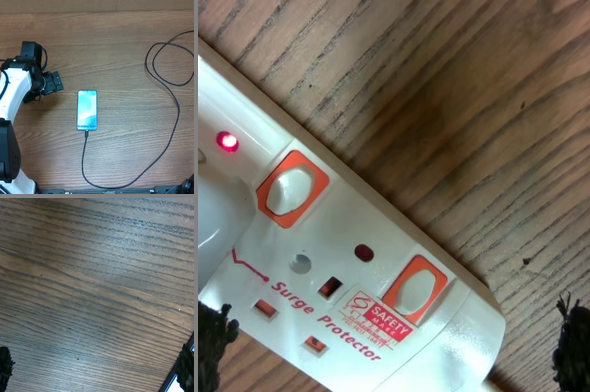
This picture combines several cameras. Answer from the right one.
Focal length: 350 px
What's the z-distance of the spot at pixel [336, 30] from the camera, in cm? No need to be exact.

Around 12 cm.

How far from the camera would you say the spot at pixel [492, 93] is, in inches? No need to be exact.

Around 5 in.

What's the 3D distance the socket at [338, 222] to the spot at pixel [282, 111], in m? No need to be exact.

Around 0.04 m.

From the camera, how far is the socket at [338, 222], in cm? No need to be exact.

Around 11 cm.

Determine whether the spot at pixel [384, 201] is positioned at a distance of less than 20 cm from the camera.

Yes.

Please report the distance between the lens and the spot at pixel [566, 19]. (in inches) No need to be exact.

Around 5 in.

